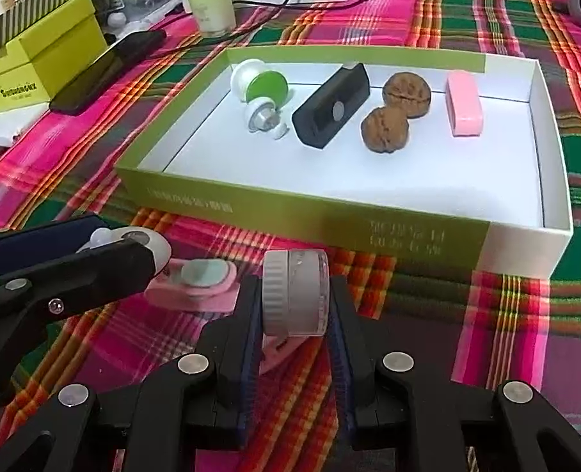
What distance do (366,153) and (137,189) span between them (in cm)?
14.0

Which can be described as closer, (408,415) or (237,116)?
(408,415)

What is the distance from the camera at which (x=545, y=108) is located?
18.2 centimetres

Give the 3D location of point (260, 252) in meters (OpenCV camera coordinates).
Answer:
(-0.015, 0.008, 0.201)

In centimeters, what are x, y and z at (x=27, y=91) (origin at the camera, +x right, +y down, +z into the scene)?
(-34.9, -18.0, 40.7)

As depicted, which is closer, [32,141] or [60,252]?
[60,252]

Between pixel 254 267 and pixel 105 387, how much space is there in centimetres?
9.8

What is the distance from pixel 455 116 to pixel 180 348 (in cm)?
19.4

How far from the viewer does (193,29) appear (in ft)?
1.461

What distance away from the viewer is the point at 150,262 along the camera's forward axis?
0.417ft

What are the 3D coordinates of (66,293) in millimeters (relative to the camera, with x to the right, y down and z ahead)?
(-65, 19, 101)

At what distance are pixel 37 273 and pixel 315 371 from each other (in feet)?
0.365

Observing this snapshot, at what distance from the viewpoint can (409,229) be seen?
0.160 metres

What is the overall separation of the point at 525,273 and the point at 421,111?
12.5 cm

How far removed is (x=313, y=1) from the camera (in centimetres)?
41.8

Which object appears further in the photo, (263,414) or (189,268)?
(189,268)

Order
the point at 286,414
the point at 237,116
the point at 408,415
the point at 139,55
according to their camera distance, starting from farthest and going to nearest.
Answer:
the point at 139,55 > the point at 237,116 > the point at 286,414 > the point at 408,415

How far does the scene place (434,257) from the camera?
0.170 m

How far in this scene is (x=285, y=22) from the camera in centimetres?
38.8

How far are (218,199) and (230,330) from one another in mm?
112

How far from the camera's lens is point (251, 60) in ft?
0.875

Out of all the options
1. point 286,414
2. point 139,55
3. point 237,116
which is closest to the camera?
point 286,414

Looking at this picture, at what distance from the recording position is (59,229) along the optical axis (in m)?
0.145
